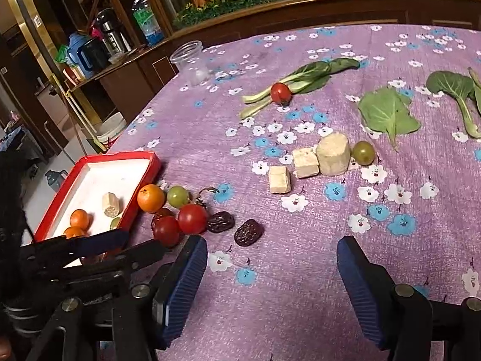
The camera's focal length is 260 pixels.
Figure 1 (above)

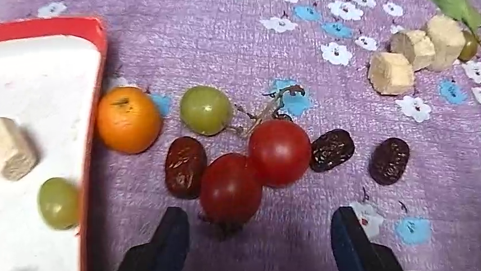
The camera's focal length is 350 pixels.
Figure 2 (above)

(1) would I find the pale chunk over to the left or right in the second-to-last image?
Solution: right
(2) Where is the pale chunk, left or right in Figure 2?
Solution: left
